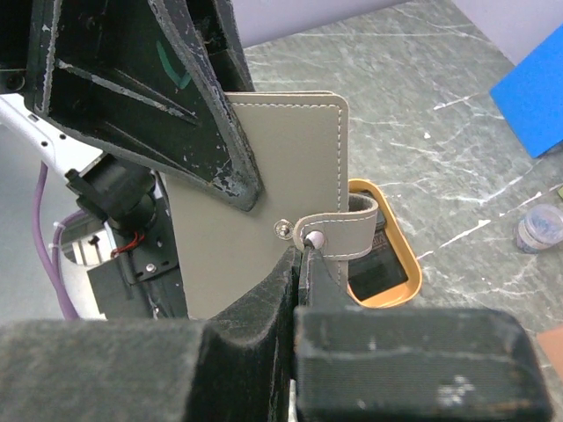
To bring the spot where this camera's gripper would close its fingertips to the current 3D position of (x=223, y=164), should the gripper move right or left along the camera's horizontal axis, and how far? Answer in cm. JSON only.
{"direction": "left", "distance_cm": 3.0}

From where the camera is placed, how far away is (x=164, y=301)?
51.9 cm

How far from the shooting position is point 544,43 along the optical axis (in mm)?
591

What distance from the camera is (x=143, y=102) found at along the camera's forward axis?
0.145 m

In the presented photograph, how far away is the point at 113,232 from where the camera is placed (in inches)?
21.85

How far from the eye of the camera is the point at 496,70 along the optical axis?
0.711 metres

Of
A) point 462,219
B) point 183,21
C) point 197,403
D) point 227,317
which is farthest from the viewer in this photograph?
point 462,219

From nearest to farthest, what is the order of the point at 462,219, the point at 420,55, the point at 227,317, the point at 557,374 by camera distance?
the point at 227,317
the point at 557,374
the point at 462,219
the point at 420,55

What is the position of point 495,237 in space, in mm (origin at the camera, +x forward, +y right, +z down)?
(554, 328, 41)

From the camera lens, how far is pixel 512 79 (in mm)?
641

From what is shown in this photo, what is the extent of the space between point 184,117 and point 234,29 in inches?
1.72

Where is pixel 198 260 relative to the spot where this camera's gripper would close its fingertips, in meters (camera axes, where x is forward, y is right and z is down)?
(0.026, -0.046, 0.004)

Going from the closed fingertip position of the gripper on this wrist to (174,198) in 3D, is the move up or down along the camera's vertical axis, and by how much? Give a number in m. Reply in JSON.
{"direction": "up", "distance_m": 0.023}

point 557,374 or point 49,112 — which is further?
point 557,374

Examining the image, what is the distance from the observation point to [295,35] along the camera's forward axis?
75.7 centimetres

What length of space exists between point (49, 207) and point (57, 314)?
0.526 ft

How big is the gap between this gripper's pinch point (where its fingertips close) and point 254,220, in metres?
0.026

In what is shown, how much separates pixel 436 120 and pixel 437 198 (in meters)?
0.160

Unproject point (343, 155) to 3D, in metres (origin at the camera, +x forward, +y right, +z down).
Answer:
(0.134, 0.022, -0.020)

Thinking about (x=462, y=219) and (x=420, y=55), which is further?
(x=420, y=55)

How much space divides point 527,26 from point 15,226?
92.2cm

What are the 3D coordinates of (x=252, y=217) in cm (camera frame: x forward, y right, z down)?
(15.6, -1.1, 0.3)

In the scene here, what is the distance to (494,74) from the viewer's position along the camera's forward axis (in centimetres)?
70.7

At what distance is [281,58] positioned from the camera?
727 mm

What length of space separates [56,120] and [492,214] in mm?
596

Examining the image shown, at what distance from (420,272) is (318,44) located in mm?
494
